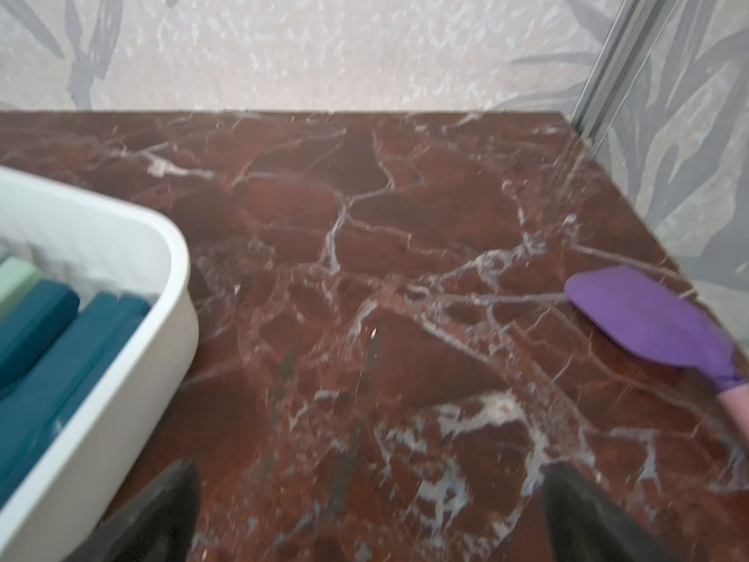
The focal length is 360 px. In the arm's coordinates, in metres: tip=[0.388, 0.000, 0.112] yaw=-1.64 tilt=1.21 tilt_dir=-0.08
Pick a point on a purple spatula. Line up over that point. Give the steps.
Purple spatula: at (656, 320)
Going straight down, the gripper lands at: (363, 546)
Gap right in the image ~ 0.188 m
Gap up in the image ~ 0.111 m
Image right, in the arm's axes = (cos(yaw), sin(yaw)) = (cos(-1.64), sin(-1.64)) = (-0.069, -0.998)
Image up, in the arm's axes = (-sin(yaw), cos(yaw)) = (0.998, -0.069)
Move = gap right * image right + gap up * image up = 0.188 * (-0.069, -0.998) + 0.111 * (0.998, -0.069) = (0.098, -0.195) m
New position = tip + move = (0.388, 0.000) + (0.098, -0.195) = (0.486, -0.195) m
Length of the move = sqrt(0.098**2 + (-0.195)**2) = 0.218 m
Lined up already (within 0.02 m)? 0.218 >= 0.02, so no
